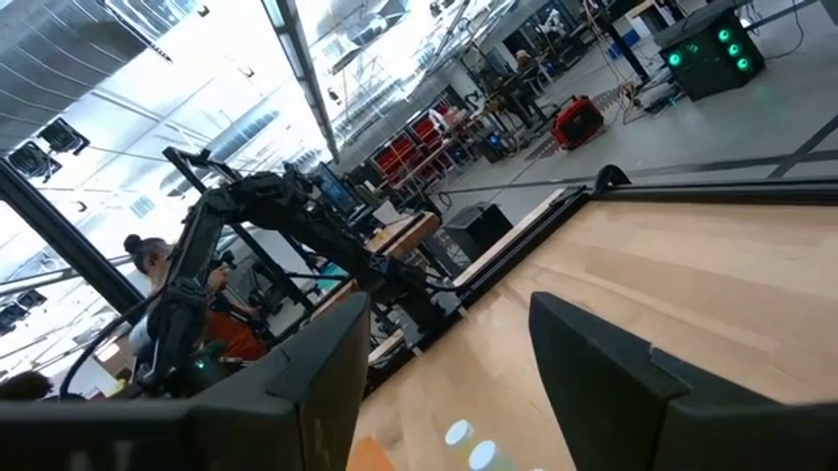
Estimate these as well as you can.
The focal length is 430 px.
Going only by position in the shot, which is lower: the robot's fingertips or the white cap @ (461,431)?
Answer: the white cap @ (461,431)
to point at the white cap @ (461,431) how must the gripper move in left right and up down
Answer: right by 2.8 centimeters, down by 24.4 centimeters
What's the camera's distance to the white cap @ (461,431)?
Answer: 37.8 centimeters
